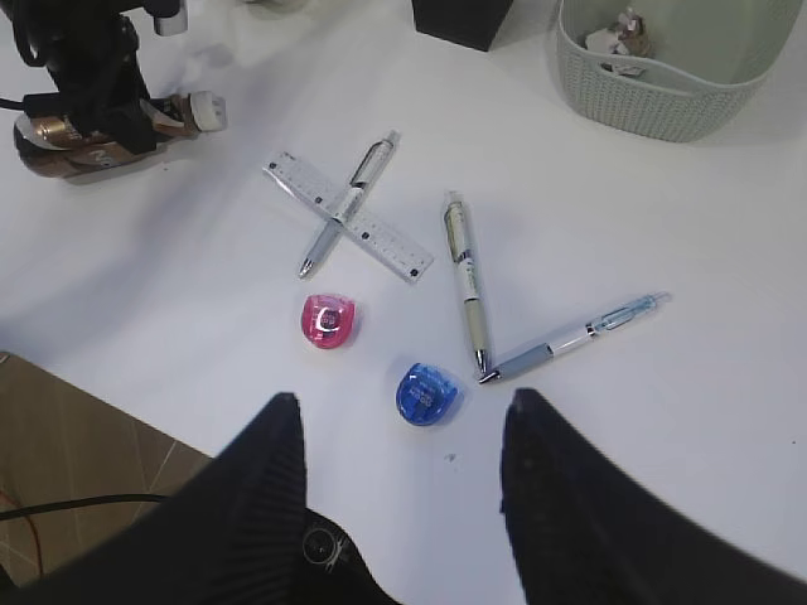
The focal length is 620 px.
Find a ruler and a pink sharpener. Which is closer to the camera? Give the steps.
Ruler: pixel (293, 173), depth ≈ 51.4 cm
Pink sharpener: pixel (329, 314), depth ≈ 46.3 cm
Depths: 46.3 < 51.4
Closer to the camera: pink sharpener
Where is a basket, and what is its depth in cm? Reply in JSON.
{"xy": [715, 47], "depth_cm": 51.7}
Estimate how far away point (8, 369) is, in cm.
133.7
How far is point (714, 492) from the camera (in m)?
0.404
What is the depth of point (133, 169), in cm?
55.8
